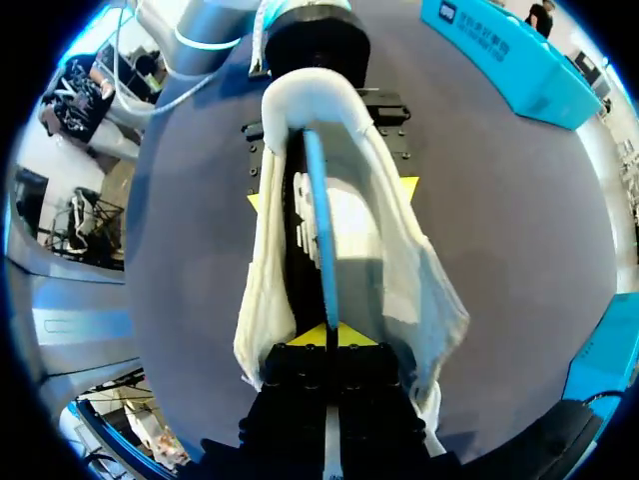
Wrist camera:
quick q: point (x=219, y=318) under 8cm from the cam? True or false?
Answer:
false
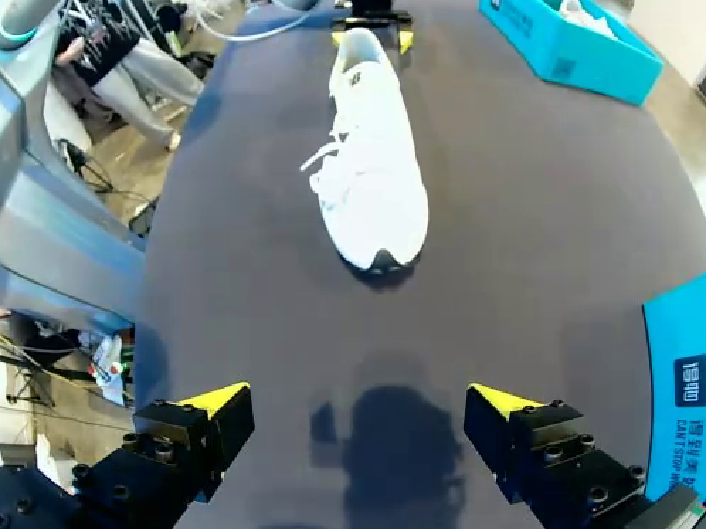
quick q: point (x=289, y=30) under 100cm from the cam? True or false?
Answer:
true
